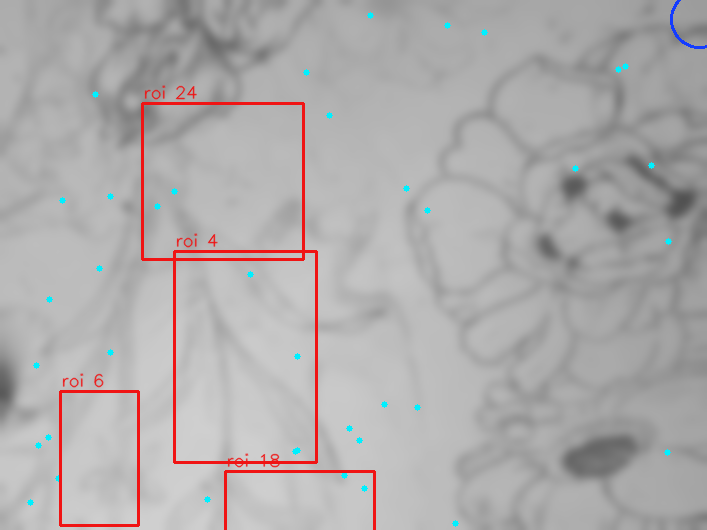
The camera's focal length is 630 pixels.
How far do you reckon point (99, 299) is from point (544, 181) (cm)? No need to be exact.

16 cm

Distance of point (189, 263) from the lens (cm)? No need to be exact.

23 cm

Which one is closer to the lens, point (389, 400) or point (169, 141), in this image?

point (169, 141)

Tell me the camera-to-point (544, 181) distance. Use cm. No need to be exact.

23 cm

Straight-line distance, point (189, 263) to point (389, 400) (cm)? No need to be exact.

9 cm

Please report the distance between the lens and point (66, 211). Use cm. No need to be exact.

23 cm

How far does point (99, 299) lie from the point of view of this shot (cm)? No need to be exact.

24 cm

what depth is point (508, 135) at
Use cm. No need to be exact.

22 cm

